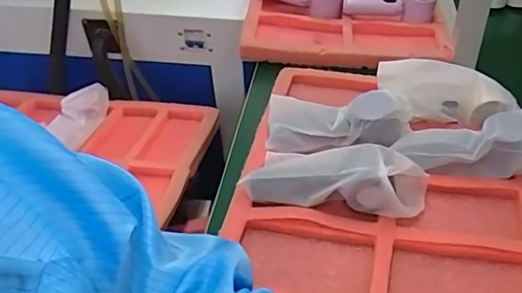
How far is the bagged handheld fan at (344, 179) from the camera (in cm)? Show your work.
Edge pixels: (241, 180), (425, 198)
Physical size ≈ 20.4 cm
Size in the image = √((425 - 241)² + (198 - 180)²) = 185 px
Focal length ≈ 510 px
Depth = focal length × physical size / size in the image = 510 × 20.4 / 185 = 56.2 cm
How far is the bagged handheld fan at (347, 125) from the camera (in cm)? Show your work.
Edge pixels: (268, 125), (410, 118)
Physical size ≈ 17.5 cm
Size in the image = √((410 - 268)² + (125 - 118)²) = 142 px
Depth = focal length × physical size / size in the image = 510 × 17.5 / 142 = 62.9 cm
